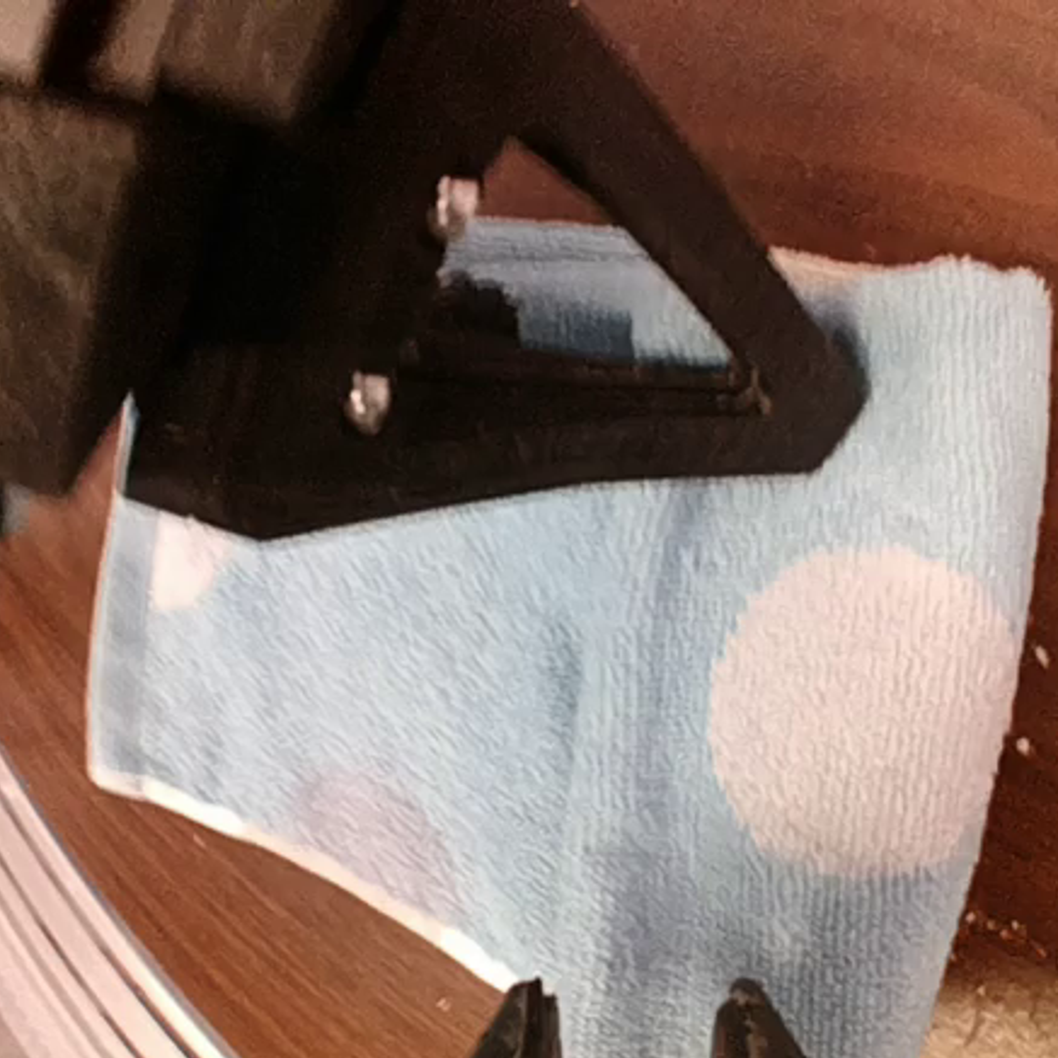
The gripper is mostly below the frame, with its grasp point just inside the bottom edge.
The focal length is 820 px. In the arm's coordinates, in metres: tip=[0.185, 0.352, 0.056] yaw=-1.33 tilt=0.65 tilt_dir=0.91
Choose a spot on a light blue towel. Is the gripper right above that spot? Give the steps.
Light blue towel: at (650, 744)
Going straight down, the gripper lands at: (692, 962)
Offset right in the image ~ -0.006 m
Offset up in the image ~ 0.032 m
Image right, in the arm's axes = (cos(yaw), sin(yaw)) = (cos(-1.33), sin(-1.33)) = (0.238, -0.971)
Image up, in the arm's axes = (-sin(yaw), cos(yaw)) = (0.971, 0.238)
Move = offset right * image right + offset up * image up = -0.006 * (0.238, -0.971) + 0.032 * (0.971, 0.238) = (0.030, 0.013) m
Target = tip + move = (0.185, 0.352) + (0.030, 0.013) = (0.215, 0.365) m
Length of the move = sqrt(0.030**2 + 0.013**2) = 0.033 m
Lined up (within 0.02 m)? 0.033 >= 0.02, so no
